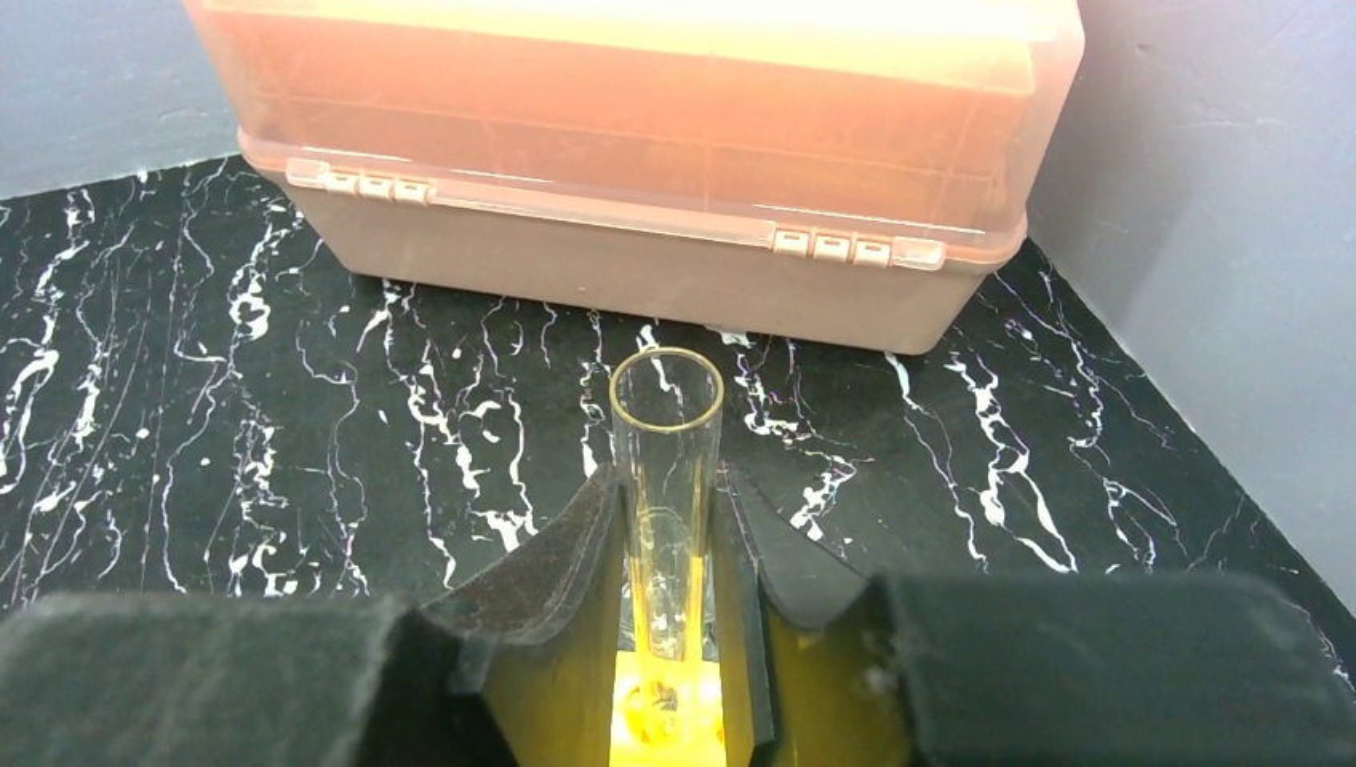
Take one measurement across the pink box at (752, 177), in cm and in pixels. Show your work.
Actual size ≈ 40.1 cm
Edge pixels: (264, 177), (1035, 177)
Size in the image = 1035 − 264 = 771 px
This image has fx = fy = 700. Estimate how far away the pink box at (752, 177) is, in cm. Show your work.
Depth = focal length × actual size ÷ size in the image = 700 × 40.1 ÷ 771 = 36.4 cm
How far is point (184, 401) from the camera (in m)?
0.425
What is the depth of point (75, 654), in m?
0.032
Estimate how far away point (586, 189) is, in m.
0.356
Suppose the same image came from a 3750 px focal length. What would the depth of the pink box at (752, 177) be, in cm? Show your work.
Depth = focal length × actual size ÷ size in the image = 3750 × 40.1 ÷ 771 = 195.0 cm
